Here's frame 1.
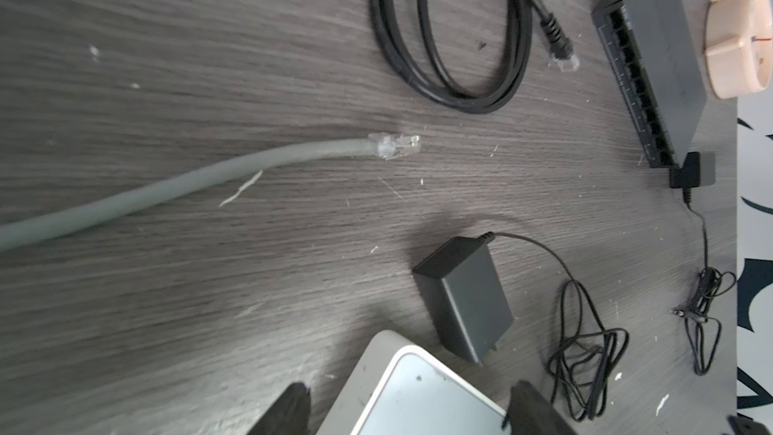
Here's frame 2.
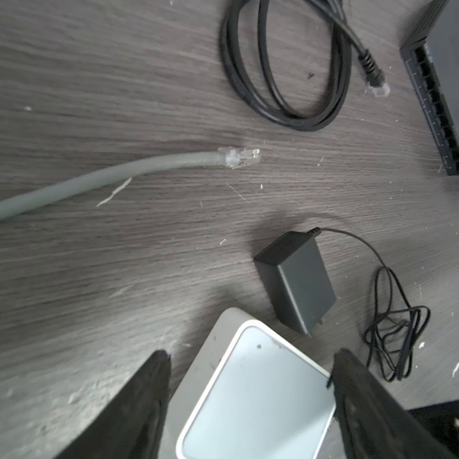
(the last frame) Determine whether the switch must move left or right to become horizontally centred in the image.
left

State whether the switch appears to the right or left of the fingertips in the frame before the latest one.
right

